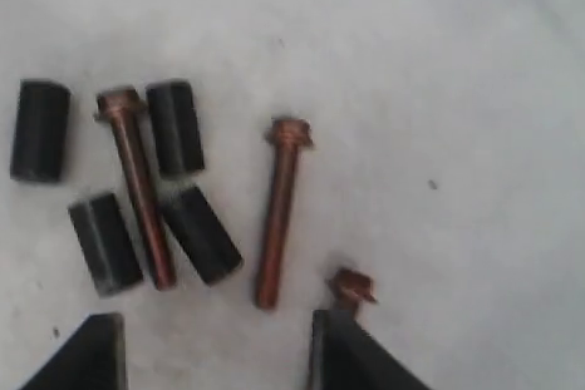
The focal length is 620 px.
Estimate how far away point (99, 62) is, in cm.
23.3
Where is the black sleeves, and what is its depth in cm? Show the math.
Location: (43, 132)
Opposite edges: (35, 182), (47, 81)
Apparent span = sqrt((47 - 35)**2 + (182 - 81)**2) = 102 px
Real span ~ 3.6 cm
Depth = focal length * real span / apparent span = 620 * 3.6 / 102 = 21.9 cm
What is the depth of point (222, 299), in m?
0.238
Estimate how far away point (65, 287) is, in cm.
22.4
